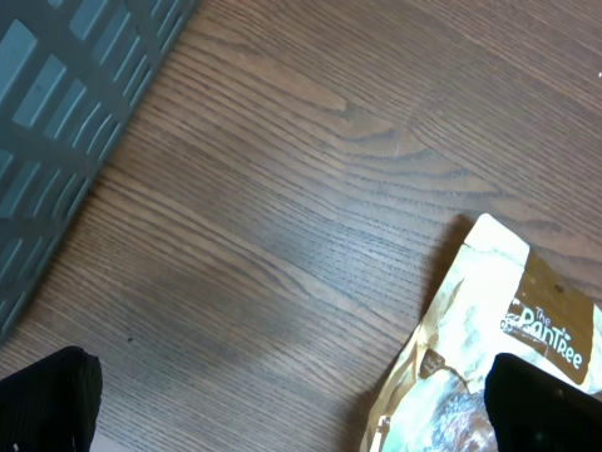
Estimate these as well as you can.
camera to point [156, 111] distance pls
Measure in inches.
11.0 in.
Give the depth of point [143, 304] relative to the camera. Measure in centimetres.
That's 27.4 cm.
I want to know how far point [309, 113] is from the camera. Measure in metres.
Its depth is about 0.291 m.
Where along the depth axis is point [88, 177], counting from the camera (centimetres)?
Depth: 24.6 cm.
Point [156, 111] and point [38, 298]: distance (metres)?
I'd say 0.149 m.
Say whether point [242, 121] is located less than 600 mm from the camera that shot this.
Yep.
